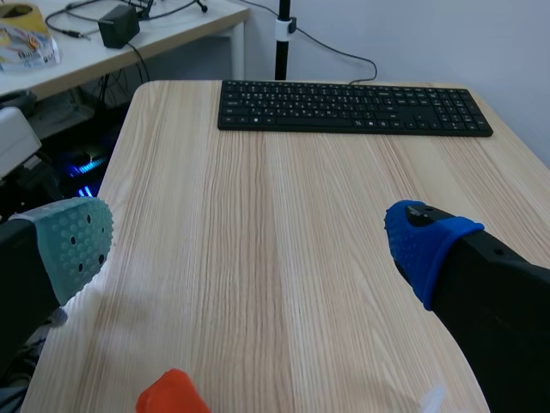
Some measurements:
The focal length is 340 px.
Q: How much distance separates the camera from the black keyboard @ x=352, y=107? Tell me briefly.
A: About 51.4 cm.
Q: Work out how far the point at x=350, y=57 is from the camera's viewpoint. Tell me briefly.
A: Looks like 71.8 cm.
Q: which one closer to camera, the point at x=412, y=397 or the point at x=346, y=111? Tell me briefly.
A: The point at x=412, y=397, by the look of it.
